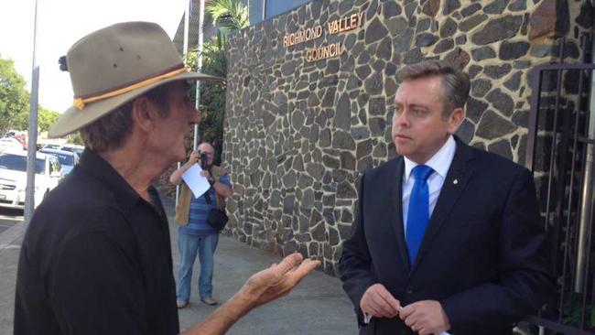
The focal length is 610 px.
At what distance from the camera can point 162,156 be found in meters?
1.76

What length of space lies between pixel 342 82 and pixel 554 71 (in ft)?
12.7

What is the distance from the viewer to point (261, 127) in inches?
440

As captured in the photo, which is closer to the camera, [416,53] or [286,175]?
[416,53]

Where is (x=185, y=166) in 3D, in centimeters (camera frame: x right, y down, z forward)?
(-124, -2, 673)

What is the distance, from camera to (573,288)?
4504 mm

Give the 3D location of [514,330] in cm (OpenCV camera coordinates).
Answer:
(191, 143, 532)

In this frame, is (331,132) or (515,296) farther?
(331,132)

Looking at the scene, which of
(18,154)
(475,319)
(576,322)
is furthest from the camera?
(18,154)

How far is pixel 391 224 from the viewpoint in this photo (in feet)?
8.70

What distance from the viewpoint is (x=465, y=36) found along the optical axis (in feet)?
20.5

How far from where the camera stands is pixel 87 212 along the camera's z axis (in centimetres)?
145

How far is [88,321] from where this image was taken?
138 cm

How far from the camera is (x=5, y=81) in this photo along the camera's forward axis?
211ft

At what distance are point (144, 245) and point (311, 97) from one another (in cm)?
802

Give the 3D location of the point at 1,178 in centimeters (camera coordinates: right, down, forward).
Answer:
(-769, 30, 1575)

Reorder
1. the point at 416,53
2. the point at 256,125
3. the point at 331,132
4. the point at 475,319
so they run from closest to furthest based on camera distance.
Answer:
the point at 475,319, the point at 416,53, the point at 331,132, the point at 256,125

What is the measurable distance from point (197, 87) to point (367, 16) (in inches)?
295

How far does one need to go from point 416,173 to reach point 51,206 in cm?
167

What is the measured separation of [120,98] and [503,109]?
478 cm

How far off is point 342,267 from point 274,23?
850 centimetres

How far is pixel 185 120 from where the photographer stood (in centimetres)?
178
